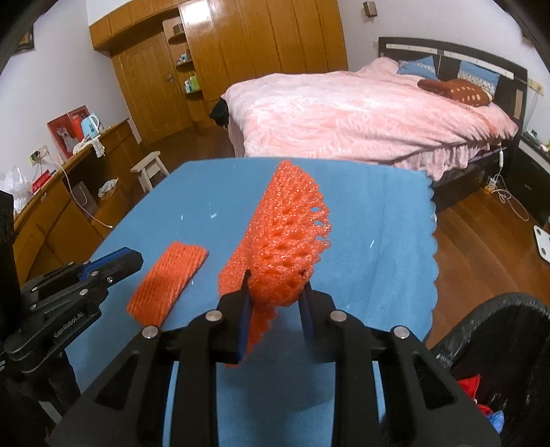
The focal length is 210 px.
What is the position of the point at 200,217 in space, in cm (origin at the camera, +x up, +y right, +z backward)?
(1.4, -12.6, -33.8)

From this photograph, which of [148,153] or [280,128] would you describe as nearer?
[280,128]

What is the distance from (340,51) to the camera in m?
2.34

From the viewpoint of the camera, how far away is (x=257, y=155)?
1.677 feet

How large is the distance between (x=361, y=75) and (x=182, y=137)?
2.48m

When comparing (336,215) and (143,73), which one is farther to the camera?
(143,73)

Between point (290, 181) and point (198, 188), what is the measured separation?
0.33 m

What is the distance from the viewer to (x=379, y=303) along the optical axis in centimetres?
18.4

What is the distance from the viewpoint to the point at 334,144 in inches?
20.81

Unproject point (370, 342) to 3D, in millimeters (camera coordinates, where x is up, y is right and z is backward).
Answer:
(-41, 33, -60)

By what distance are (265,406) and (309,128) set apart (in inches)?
23.77

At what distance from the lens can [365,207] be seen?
0.28m

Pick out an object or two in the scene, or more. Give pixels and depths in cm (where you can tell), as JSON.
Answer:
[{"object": "black trash bin", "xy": [498, 326]}, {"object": "wooden wardrobe", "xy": [240, 51], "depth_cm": 208.8}, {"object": "side counter", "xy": [68, 192]}, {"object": "larger net", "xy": [285, 240]}]

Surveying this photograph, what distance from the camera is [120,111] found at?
2.26 metres

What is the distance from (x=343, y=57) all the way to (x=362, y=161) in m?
3.22

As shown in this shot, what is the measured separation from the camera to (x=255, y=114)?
58.7cm

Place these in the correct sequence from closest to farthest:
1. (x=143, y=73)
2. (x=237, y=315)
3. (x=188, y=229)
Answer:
(x=237, y=315), (x=188, y=229), (x=143, y=73)

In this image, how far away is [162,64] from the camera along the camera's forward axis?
220.1cm
